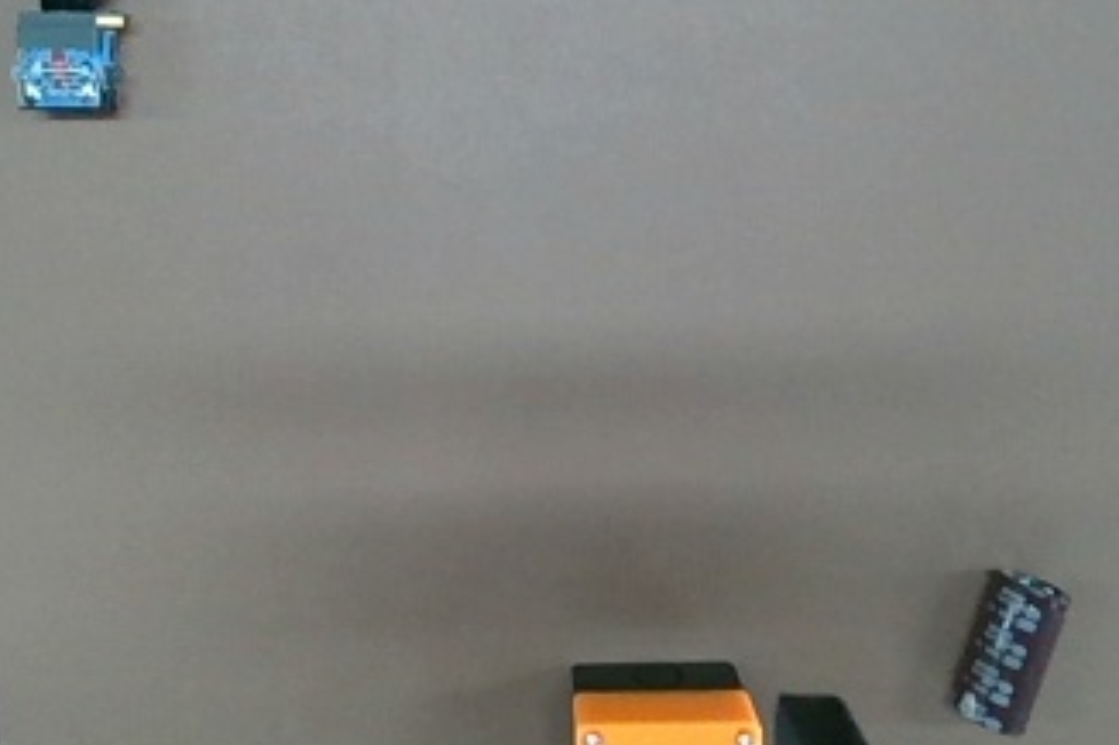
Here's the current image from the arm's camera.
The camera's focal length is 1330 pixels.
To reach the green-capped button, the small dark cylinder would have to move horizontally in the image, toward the left.
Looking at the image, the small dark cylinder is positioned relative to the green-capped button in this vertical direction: down.
